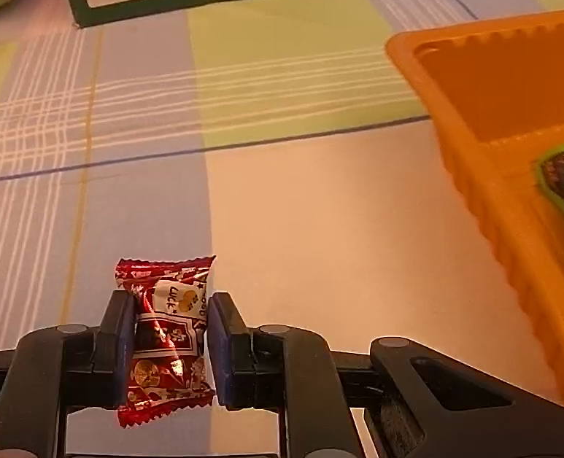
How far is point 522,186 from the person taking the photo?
0.903 feet

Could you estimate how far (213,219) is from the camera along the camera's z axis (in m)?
0.274

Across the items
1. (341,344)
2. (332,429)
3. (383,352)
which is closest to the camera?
(332,429)

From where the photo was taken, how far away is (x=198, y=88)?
0.342 metres

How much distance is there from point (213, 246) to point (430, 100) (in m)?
0.122

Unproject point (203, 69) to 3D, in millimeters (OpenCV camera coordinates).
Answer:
(-51, -107, 355)

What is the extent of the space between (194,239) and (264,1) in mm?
241

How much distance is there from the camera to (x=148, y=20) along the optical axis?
16.05 inches

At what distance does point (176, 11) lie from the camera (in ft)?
1.353

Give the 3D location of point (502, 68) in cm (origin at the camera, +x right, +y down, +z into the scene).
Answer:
(12.3, -8.2, 27.2)

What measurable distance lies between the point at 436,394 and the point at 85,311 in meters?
0.194

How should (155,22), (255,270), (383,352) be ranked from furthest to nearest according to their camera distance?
1. (155,22)
2. (255,270)
3. (383,352)

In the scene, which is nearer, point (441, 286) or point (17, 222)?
point (441, 286)

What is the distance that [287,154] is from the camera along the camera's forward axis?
0.983 feet

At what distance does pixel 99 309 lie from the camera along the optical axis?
0.241 meters

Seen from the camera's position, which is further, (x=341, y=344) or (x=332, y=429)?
(x=341, y=344)

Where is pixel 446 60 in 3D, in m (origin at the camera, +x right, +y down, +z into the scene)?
(0.087, -0.083, 0.263)

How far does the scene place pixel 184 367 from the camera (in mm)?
130

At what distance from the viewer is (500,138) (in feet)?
0.969

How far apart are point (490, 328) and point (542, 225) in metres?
0.067

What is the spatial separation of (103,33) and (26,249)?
0.217 m

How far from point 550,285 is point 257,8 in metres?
0.326

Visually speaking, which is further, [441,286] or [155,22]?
[155,22]
